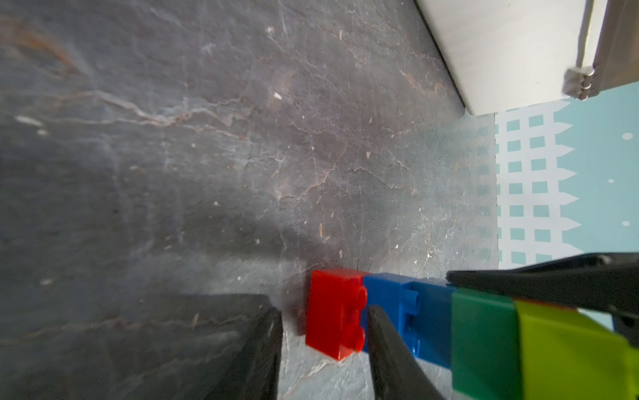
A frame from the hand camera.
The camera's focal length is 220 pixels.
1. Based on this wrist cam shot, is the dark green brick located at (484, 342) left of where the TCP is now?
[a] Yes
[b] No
[b]
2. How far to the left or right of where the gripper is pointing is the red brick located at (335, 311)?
0.006m right.
